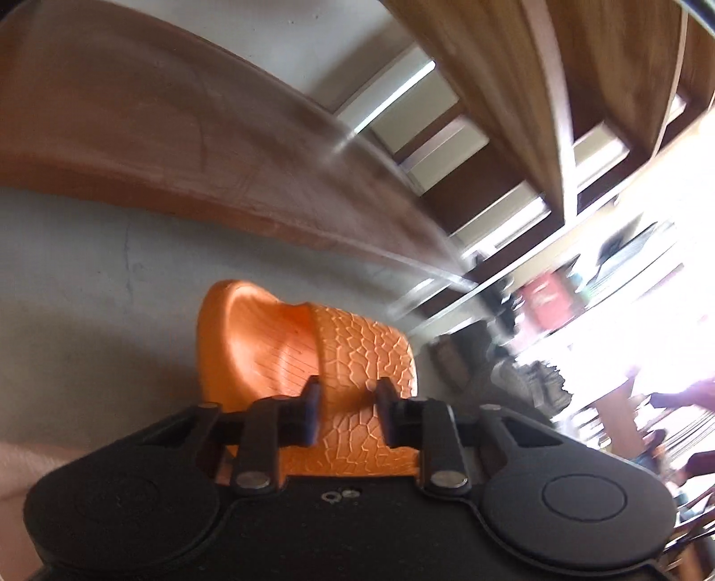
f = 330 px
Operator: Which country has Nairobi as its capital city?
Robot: Nairobi is the capital of Kenya.
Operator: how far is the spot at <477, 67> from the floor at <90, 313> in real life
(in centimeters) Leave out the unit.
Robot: 39.0
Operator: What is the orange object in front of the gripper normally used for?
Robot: It is worn on the foot for walking around.
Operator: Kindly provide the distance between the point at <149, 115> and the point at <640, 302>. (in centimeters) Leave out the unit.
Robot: 254.3
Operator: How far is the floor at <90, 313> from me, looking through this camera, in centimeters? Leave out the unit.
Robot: 14.5
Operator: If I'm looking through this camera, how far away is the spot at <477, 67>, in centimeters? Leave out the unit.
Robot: 26.3
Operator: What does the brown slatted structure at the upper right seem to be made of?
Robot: Varnished wood
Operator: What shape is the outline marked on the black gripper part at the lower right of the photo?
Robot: Oval
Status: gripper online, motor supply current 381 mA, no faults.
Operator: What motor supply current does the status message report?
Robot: 381 mA
